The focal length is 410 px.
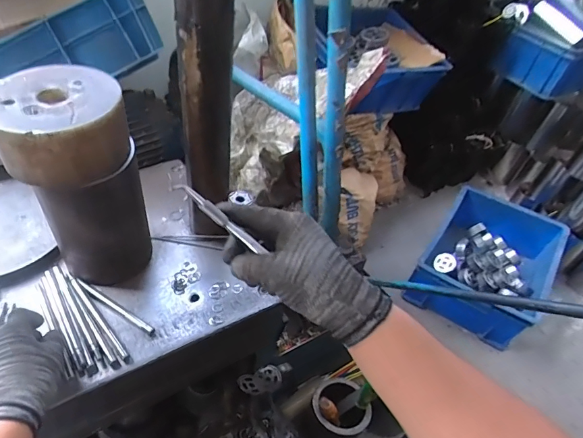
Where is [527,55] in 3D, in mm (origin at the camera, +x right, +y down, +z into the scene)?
(701, -483, 1470)

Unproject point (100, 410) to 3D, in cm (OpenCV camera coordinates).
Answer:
(-35.2, 35.3, 68.1)

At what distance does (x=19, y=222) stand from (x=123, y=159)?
26.9 cm

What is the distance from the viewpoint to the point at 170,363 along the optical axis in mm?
730

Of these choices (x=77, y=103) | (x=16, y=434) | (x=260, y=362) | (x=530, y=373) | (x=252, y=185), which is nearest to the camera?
(x=16, y=434)

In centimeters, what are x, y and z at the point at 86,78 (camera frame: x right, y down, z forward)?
(-24.2, -16.2, 47.8)

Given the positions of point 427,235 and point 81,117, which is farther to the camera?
point 427,235

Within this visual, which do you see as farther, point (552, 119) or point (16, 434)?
point (552, 119)

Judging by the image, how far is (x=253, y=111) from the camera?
88.5 cm

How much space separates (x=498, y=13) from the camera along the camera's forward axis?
151.6cm

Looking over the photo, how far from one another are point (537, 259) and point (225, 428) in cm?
98.7

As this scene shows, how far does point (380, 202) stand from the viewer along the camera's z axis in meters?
1.48

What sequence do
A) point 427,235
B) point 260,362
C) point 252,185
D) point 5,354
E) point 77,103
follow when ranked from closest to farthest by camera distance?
point 5,354 → point 77,103 → point 260,362 → point 252,185 → point 427,235

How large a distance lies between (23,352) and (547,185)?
4.911 feet

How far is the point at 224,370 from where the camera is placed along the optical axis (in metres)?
0.75

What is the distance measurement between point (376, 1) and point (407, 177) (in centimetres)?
58.7

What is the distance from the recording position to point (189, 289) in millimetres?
583

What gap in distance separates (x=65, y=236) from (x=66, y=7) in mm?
379

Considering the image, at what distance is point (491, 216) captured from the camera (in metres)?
1.31

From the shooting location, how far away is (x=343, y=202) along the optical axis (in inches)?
46.85

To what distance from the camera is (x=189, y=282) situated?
0.59m

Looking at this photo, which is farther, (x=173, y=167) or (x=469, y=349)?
(x=469, y=349)

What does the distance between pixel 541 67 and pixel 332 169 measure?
1123 mm
